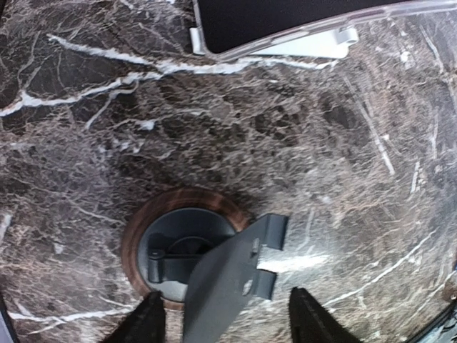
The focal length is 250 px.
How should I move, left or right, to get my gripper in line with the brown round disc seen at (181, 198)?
Left.
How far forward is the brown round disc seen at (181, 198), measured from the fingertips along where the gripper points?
7 centimetres.
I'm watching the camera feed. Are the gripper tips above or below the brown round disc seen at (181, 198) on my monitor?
Below.
